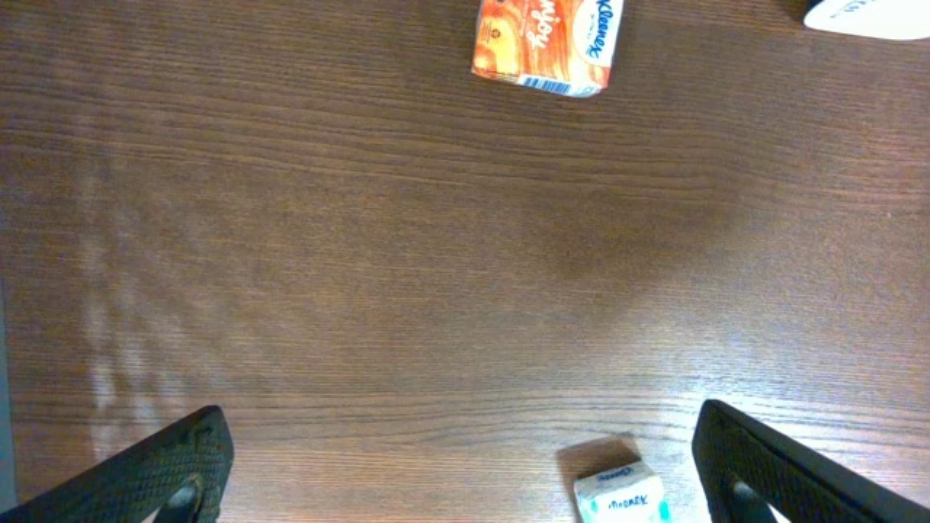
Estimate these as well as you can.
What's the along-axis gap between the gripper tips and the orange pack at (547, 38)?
8.1 inches
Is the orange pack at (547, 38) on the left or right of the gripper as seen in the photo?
right
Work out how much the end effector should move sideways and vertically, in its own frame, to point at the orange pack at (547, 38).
right by 1.7 inches; up by 2.7 inches
